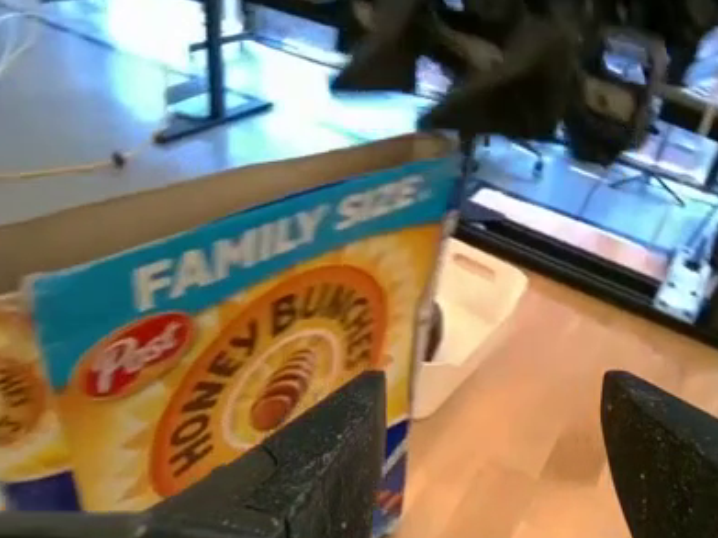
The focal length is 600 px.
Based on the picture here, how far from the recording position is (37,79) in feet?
10.993

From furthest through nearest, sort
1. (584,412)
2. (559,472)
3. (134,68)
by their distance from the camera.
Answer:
(134,68) > (584,412) > (559,472)

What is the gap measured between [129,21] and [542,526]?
435.0 centimetres

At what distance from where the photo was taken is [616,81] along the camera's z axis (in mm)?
267

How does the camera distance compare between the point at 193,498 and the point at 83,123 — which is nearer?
the point at 193,498

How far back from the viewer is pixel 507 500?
0.488 m

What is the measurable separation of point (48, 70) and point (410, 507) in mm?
3652

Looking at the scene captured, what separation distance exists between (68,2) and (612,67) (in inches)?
189.55

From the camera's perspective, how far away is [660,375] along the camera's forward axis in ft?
2.072

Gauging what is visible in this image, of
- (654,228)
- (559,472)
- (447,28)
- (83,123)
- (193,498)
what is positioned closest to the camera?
(193,498)

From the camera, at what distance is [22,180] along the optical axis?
252.0 cm

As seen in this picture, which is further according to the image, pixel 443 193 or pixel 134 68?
pixel 134 68

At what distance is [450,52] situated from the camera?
322mm

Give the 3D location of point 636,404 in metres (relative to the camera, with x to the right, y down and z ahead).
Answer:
(0.042, 0.021, 0.084)

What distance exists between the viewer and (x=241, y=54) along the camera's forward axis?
4.041 meters

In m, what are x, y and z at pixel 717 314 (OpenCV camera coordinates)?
(0.440, 0.056, 0.677)

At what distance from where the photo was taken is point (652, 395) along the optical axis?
8.6 centimetres

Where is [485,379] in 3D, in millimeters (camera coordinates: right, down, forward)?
(133, 115, 607)

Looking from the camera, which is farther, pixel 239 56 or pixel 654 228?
pixel 239 56

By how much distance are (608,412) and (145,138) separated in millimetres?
3045

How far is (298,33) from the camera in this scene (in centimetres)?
388.8

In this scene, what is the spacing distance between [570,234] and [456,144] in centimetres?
64.5

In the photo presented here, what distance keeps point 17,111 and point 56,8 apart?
157.5 centimetres
